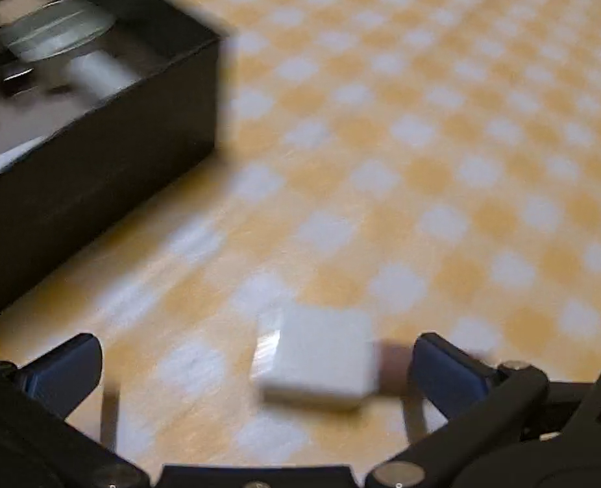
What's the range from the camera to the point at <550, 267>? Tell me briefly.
I'd say 204 millimetres.
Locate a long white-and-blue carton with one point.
There isn't a long white-and-blue carton in this view.
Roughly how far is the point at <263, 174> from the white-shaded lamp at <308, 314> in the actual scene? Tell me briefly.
This photo doesn't show any white-shaded lamp.
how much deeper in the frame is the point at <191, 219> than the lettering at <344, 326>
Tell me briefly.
I can't see the lettering here.
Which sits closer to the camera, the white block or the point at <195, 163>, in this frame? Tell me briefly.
The white block is closer to the camera.
